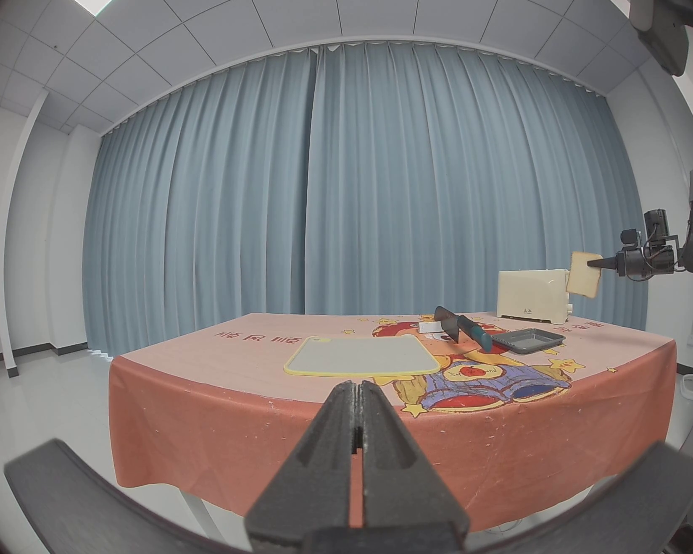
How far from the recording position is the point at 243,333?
54.6 centimetres

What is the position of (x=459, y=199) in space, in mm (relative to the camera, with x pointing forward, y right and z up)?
(1237, 710, 482)

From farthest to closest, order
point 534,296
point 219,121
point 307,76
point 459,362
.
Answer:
point 219,121 → point 307,76 → point 534,296 → point 459,362

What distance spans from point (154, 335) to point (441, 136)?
2692 mm

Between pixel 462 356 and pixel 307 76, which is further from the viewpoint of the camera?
pixel 307 76

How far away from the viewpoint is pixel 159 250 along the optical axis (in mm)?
1443

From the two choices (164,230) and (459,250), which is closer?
(459,250)

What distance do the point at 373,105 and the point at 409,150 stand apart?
0.43 metres

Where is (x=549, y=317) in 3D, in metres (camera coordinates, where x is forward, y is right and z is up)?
(0.494, 0.594, -0.123)

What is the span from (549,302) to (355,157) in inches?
50.41

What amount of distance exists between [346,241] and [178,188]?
4.723ft

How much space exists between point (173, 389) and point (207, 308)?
54.76 inches

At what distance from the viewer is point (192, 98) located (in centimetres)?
144.0

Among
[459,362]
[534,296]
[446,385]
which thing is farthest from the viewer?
[534,296]

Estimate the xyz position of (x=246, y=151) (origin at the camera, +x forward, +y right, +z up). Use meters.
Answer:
(1.338, -0.712, 0.880)

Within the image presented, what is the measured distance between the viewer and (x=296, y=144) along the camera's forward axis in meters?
1.30

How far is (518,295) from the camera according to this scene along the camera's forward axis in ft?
1.92

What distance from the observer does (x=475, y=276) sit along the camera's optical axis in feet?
3.95

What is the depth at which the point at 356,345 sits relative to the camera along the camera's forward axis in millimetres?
458

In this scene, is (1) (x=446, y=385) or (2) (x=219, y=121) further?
(2) (x=219, y=121)

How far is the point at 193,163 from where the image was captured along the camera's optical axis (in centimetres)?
141.3

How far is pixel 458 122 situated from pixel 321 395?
1.72 m

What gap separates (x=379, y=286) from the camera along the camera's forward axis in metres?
1.27
